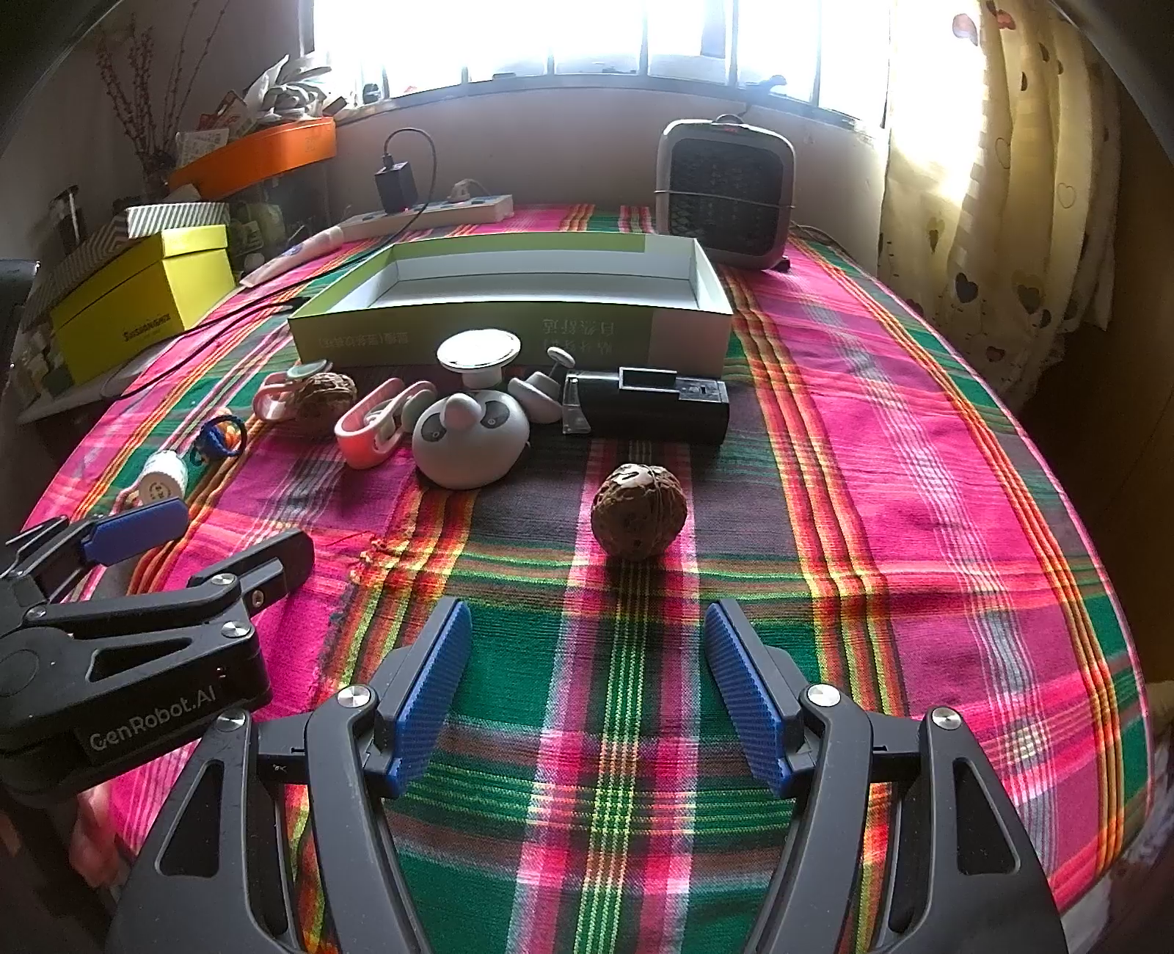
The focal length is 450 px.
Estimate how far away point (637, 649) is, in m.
0.119
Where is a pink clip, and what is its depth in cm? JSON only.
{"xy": [368, 432], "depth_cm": 16.1}
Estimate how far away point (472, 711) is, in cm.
10.5
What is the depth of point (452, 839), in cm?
8.1
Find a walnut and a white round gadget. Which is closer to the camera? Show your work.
Walnut: pixel (637, 508), depth ≈ 12.3 cm
White round gadget: pixel (467, 442), depth ≈ 15.7 cm
Compare the depths: 12.3 < 15.7
Closer to the camera: walnut
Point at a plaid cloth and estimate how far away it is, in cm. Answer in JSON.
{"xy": [886, 525], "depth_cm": 14.7}
